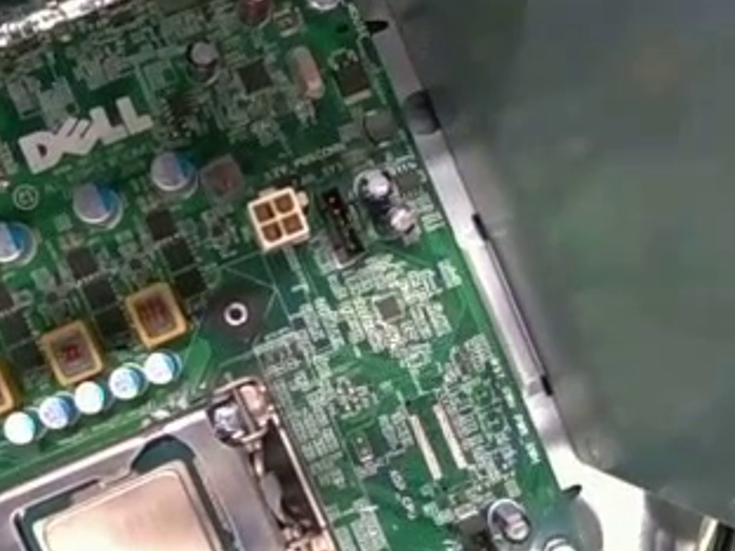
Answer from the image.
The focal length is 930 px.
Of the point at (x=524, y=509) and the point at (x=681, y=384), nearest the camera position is the point at (x=681, y=384).
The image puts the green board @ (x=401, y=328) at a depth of 20 cm.
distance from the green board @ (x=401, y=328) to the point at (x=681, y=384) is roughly 7 cm
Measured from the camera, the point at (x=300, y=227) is 19 cm away.
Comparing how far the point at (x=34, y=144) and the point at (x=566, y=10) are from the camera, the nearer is the point at (x=566, y=10).
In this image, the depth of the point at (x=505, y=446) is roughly 20 cm.
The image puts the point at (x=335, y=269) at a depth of 20 cm.
